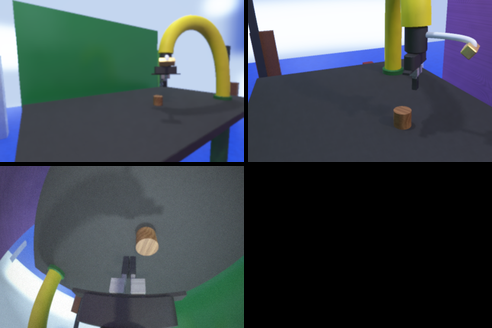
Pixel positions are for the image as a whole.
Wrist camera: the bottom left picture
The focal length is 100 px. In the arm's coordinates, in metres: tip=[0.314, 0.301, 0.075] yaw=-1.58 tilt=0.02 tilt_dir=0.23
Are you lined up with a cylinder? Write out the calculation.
Cylinder: at (146, 241)
Going straight down, the gripper lands at: (132, 227)
Gap right in the picture ≈ 0.028 m
Gap up in the picture ≈ -0.008 m
Picture right, in the arm's axes = (cos(yaw), sin(yaw)) = (cos(-1.58), sin(-1.58)) = (-0.009, -1.000)
Picture up, in the arm's axes = (-sin(yaw), cos(yaw)) = (1.000, -0.009)
Move = gap right × picture right + gap up × picture up = 0.028 × (-0.009, -1.000) + (-0.008) × (1.000, -0.009) = (-0.008, -0.028) m
Goal = tip + move = (0.314, 0.301) + (-0.008, -0.028) = (0.306, 0.273) m
Distance to move = √((-0.008)² + (-0.028)²) = 0.029 m
Lined up (within 0.02 m)? 0.029 ≥ 0.02, so no
